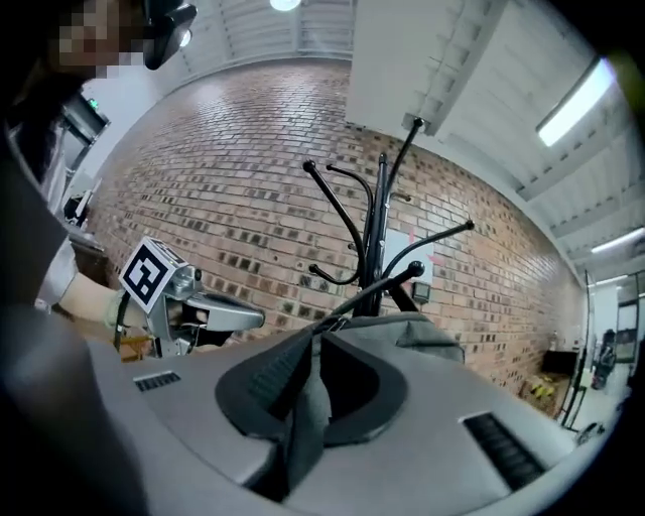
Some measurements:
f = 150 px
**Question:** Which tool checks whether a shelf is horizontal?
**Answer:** A spirit level

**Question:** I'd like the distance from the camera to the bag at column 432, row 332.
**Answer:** 15.4 cm

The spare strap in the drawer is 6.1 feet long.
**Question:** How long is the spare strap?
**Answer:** The spare strap is 6.1 feet long.

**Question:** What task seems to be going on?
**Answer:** Someone seems to be handling a grey bag at a black coat rack, using a hand-held gripper.

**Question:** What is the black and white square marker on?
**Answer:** The hand-held gripper device

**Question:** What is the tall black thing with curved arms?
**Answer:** It is a coat rack.

